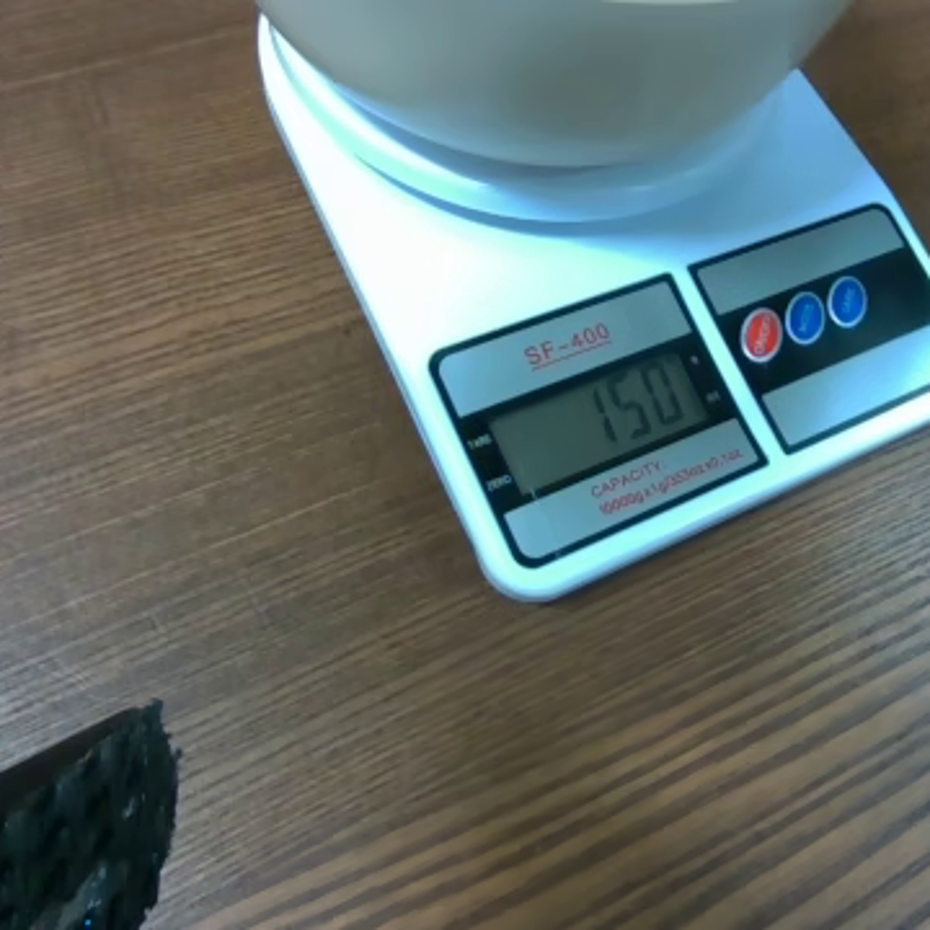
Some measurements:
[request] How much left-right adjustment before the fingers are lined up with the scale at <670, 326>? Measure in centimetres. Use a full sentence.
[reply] The lateral offset of the scale at <670, 326> from the gripper fingertips is 2.2 centimetres to the right.
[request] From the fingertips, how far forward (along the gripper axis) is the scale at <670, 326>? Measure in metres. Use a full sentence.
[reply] In the gripper's forward direction, the gap from the tips to the scale at <670, 326> measures 0.135 metres.
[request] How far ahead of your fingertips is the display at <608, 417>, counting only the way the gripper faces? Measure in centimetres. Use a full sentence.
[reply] Depth-wise, along the approach, the display at <608, 417> lies in front of the fingers by 11.5 centimetres.
